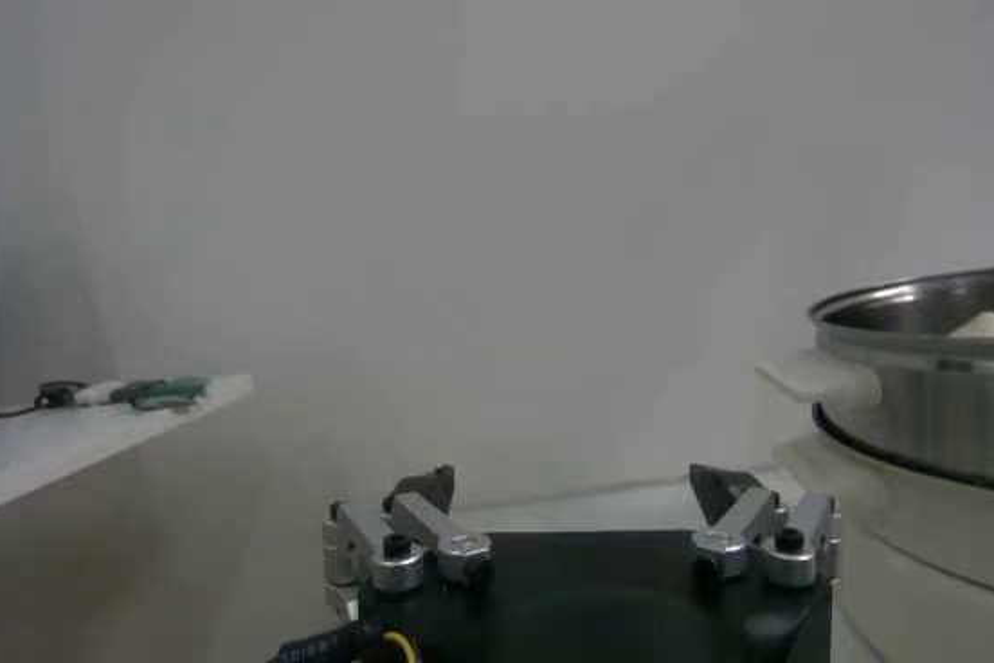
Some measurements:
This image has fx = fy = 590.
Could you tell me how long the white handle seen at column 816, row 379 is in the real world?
7.4 centimetres
